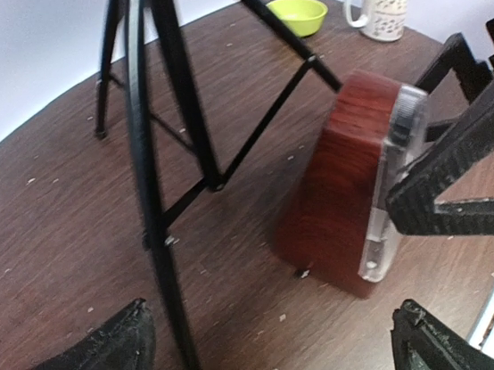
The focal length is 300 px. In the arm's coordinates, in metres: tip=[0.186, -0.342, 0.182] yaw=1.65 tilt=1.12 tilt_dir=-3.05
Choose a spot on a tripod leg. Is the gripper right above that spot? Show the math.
Tripod leg: at (136, 93)
Where the gripper would land: (277, 354)
Gap right in the picture ~ -0.066 m
Gap up in the picture ~ 0.092 m
Picture right, in the arm's axes = (cos(yaw), sin(yaw)) = (cos(1.65), sin(1.65)) = (-0.079, 0.997)
Picture up, in the arm's axes = (-sin(yaw), cos(yaw)) = (-0.997, -0.079)
Move = gap right * picture right + gap up * picture up = -0.066 * (-0.079, 0.997) + 0.092 * (-0.997, -0.079) = (-0.087, -0.073) m
New position = tip + move = (0.186, -0.342) + (-0.087, -0.073) = (0.099, -0.415) m
Distance to move = sqrt((-0.087)**2 + (-0.073)**2) = 0.114 m
Lined up (within 0.02 m)? 0.114 >= 0.02, so no
